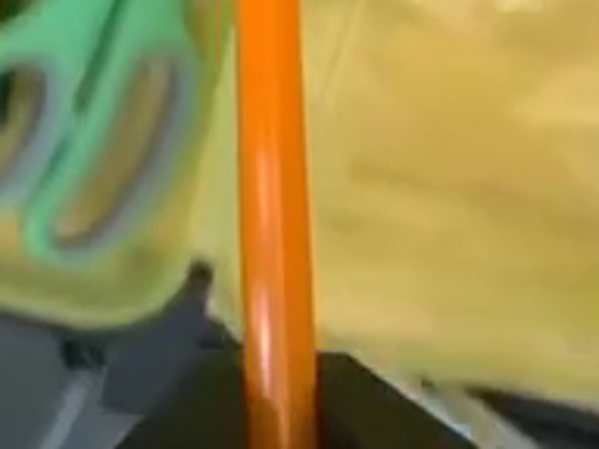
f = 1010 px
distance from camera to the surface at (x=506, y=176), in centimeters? 28.2 cm
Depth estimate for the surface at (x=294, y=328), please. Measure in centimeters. 10.0 cm
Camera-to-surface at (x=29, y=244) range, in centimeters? 25.7 cm
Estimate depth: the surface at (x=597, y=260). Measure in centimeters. 29.3 cm
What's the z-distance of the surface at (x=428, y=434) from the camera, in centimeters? 8.6 cm
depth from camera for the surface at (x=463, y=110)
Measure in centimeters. 27.2 cm
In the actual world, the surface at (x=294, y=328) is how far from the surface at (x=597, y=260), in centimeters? 21.0 cm
